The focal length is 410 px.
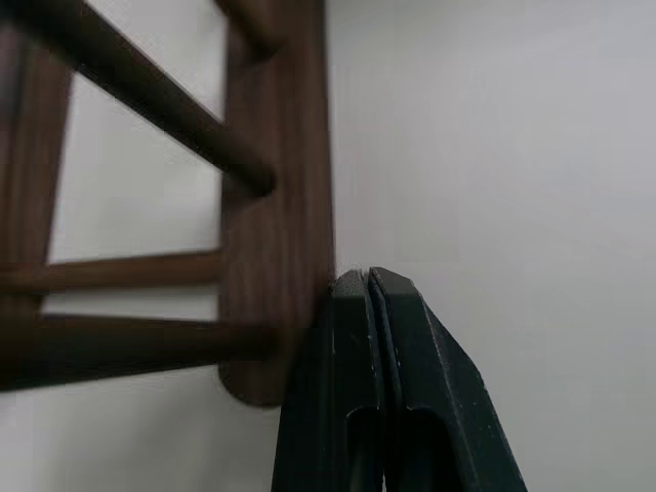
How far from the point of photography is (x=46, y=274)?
13.4 centimetres

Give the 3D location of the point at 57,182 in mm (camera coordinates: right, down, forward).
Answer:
(-101, -25, 150)

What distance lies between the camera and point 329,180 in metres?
0.117

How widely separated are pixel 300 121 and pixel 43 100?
11.3 centimetres

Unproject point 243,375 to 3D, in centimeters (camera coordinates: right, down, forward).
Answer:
(-2.0, 3.0, 9.6)

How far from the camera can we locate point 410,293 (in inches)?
3.04

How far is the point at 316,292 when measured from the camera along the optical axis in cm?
9.9

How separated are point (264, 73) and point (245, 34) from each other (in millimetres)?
11

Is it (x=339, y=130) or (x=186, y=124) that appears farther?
(x=339, y=130)

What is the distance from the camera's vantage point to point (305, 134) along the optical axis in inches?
4.22

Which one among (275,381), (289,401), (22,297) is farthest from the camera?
(22,297)

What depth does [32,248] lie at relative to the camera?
0.145 m

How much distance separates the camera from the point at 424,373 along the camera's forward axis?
0.062m

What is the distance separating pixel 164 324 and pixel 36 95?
0.456 feet

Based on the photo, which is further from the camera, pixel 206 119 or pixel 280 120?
pixel 280 120

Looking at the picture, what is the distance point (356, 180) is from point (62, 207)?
112mm

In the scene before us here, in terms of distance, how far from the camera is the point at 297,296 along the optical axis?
98 millimetres

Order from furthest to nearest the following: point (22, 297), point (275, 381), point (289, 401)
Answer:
point (22, 297) → point (275, 381) → point (289, 401)

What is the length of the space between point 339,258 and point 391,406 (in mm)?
57

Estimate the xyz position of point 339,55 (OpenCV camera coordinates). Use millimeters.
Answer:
(4, -62, 129)

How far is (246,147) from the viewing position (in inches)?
3.67

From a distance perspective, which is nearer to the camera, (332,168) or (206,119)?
(206,119)

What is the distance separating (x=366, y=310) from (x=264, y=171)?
0.045 meters
